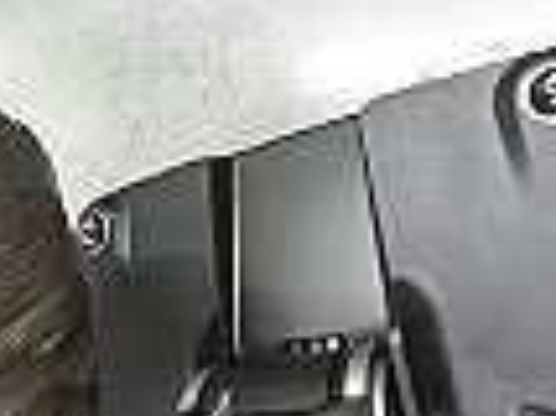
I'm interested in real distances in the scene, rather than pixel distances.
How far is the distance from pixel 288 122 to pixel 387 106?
368 mm

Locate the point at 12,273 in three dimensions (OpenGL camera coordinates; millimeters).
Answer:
(-176, -43, -324)

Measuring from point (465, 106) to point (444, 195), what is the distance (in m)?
0.087

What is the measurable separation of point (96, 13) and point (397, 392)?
104.0 centimetres

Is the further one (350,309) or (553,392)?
(350,309)

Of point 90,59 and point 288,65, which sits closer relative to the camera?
point 288,65

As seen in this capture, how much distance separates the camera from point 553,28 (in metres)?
0.643

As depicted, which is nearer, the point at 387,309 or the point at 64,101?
the point at 387,309

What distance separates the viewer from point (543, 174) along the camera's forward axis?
0.380 metres

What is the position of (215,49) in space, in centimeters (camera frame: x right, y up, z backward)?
(-11.9, 30.6, -90.6)

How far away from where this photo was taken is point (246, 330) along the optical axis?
1.719 ft

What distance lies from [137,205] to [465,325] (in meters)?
0.415

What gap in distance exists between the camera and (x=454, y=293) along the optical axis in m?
0.390

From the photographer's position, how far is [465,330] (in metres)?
0.380

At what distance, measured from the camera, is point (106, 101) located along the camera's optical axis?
40.21 inches

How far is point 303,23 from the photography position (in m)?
0.824

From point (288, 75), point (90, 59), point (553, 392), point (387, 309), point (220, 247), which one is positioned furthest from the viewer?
point (90, 59)

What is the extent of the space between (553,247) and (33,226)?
0.393 m

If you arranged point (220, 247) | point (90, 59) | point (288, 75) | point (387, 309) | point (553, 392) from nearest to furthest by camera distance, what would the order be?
point (553, 392) < point (387, 309) < point (220, 247) < point (288, 75) < point (90, 59)

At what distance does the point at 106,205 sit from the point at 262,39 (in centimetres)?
43.4

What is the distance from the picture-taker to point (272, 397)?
14.25 inches

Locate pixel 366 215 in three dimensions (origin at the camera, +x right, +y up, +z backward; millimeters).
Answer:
(93, -8, -487)

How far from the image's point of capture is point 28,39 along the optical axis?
116.2 cm
